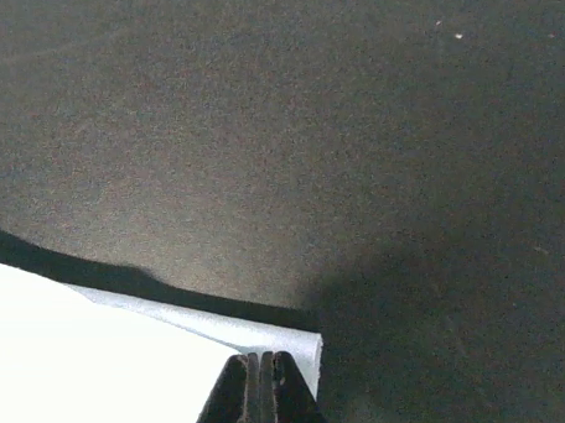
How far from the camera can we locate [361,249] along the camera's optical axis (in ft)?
0.35

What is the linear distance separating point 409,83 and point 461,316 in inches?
1.93

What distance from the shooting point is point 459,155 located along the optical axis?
10.0 cm

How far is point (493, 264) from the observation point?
0.331 feet

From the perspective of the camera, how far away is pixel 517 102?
97 mm

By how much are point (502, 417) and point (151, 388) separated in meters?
0.08

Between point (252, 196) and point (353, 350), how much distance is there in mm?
41

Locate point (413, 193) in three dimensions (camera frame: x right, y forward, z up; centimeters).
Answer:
(2.7, 10.2, 0.4)

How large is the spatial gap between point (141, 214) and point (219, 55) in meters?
0.04

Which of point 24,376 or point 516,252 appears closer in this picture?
point 516,252

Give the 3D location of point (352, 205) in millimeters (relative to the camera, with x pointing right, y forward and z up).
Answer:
(15, 105, 1)

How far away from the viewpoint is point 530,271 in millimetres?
100

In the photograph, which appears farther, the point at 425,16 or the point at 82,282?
the point at 82,282

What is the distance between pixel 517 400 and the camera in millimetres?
103

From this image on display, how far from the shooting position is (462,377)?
10.4 centimetres

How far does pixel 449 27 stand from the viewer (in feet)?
0.32

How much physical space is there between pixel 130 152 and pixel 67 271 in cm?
3.5

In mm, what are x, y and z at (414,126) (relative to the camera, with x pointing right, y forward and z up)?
(27, 101, 17)

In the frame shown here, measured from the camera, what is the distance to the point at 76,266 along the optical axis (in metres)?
0.12

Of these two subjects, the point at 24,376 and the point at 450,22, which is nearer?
the point at 450,22
